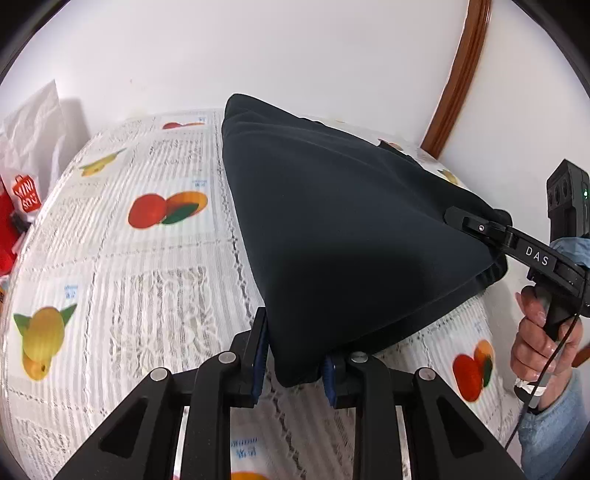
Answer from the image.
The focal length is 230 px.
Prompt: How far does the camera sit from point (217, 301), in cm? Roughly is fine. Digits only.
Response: 15

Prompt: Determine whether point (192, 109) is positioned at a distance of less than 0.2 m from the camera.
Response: No

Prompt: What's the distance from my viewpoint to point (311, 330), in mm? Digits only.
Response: 93

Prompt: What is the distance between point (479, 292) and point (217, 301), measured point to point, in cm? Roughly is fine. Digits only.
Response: 29

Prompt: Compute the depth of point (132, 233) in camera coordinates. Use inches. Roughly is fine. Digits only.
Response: 6

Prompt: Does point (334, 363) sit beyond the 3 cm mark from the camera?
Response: Yes

